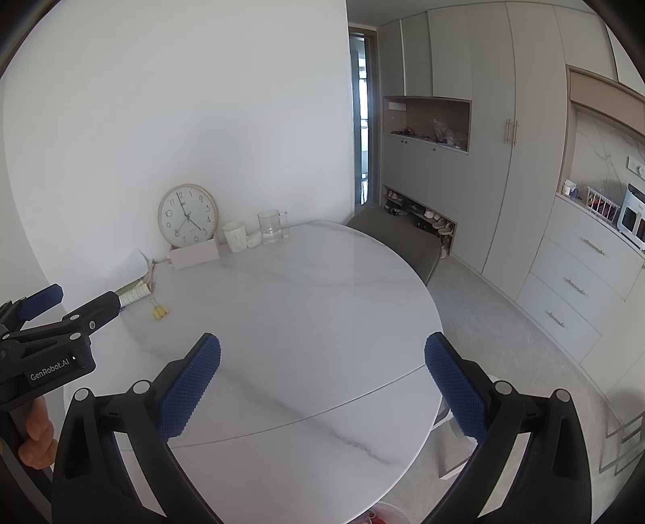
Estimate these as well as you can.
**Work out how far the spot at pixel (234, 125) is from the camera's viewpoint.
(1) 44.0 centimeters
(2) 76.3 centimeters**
(2) 76.3 centimeters

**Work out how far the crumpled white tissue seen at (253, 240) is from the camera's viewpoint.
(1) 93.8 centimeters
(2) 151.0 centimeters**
(1) 93.8 centimeters

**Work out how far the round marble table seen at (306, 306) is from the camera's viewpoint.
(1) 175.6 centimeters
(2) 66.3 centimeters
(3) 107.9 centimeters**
(2) 66.3 centimeters

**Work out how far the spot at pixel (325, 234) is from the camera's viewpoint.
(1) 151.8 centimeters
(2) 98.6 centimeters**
(2) 98.6 centimeters

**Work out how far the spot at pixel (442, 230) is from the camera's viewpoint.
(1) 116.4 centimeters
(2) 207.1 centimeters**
(2) 207.1 centimeters

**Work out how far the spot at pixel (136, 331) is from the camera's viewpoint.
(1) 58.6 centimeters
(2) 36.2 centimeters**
(1) 58.6 centimeters

